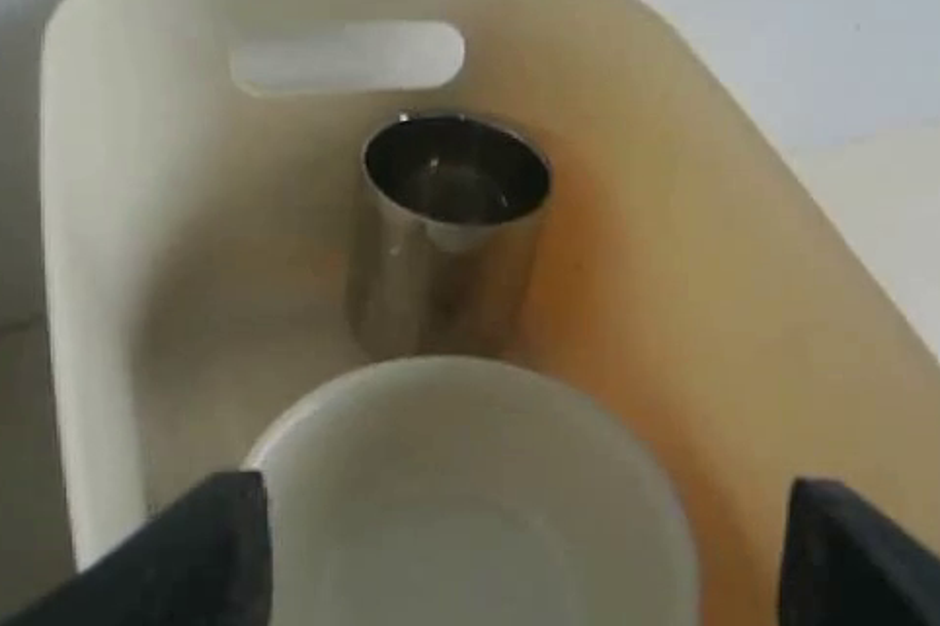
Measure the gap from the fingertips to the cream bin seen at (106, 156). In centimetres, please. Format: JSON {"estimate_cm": 20.0}
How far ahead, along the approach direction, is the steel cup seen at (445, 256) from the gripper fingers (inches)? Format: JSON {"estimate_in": 7.7}
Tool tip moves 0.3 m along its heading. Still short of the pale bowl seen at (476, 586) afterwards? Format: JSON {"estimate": false}
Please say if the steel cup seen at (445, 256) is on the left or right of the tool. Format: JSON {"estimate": "left"}
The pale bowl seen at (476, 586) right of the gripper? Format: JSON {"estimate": false}
